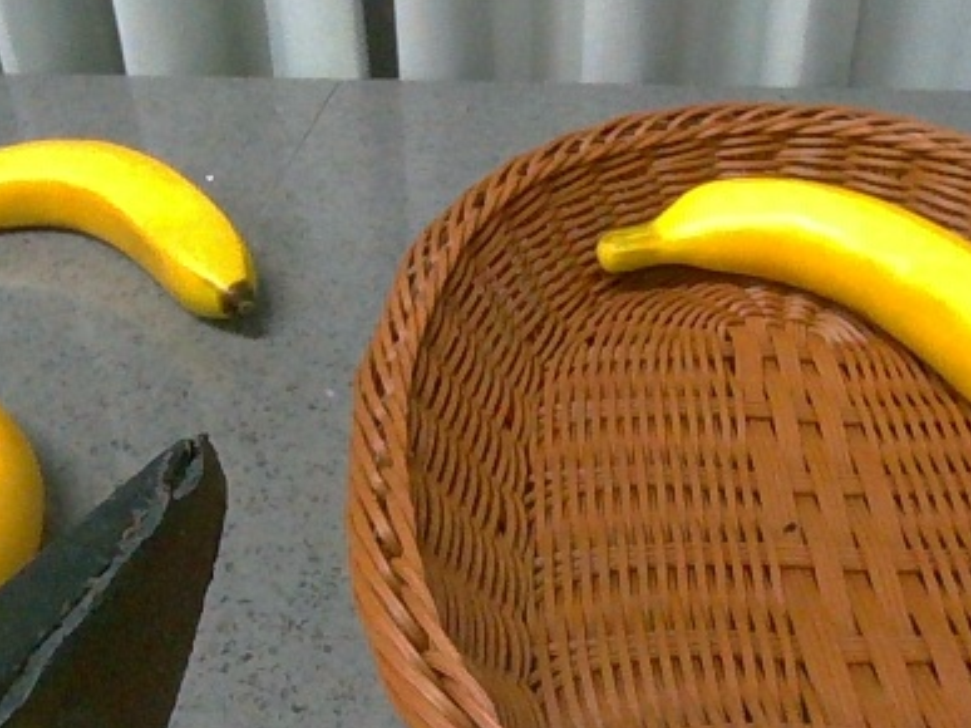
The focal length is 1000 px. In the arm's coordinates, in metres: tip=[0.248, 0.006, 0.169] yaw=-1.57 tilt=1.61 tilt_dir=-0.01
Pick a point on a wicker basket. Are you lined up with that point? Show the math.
Wicker basket: pixel (696, 558)
Going straight down, the gripper lands: below the image
Offset right in the image ≈ 0.039 m
Offset up in the image ≈ 0.126 m
Image right, in the arm's axes = (cos(yaw), sin(yaw)) = (cos(-1.57), sin(-1.57)) = (0.001, -1.000)
Image up, in the arm's axes = (-sin(yaw), cos(yaw)) = (1.000, 0.001)
Move = offset right * image right + offset up * image up = 0.039 * (0.001, -1.000) + 0.126 * (1.000, 0.001) = (0.126, -0.039) m
Goal = tip + move = (0.248, 0.006) + (0.126, -0.039) = (0.374, -0.033) m
Length of the move = sqrt(0.126^2 + (-0.039)^2) = 0.132 m
Lined up (within 0.02 m)? 0.132 >= 0.02, so no
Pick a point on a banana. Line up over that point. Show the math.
Banana: pixel (81, 184)
Going straight down, the gripper lands: below the image
Offset right in the image ≈ -0.198 m
Offset up in the image ≈ 0.311 m
Image right, in the arm's axes = (cos(yaw), sin(yaw)) = (cos(-1.57), sin(-1.57)) = (0.001, -1.000)
Image up, in the arm's axes = (-sin(yaw), cos(yaw)) = (1.000, 0.001)
Move = offset right * image right + offset up * image up = -0.198 * (0.001, -1.000) + 0.311 * (1.000, 0.001) = (0.311, 0.198) m
Goal = tip + move = (0.248, 0.006) + (0.311, 0.198) = (0.559, 0.204) m
Length of the move = sqrt(0.311^2 + 0.198^2) = 0.369 m
Lined up already (within 0.02 m)? 0.369 >= 0.02, so no
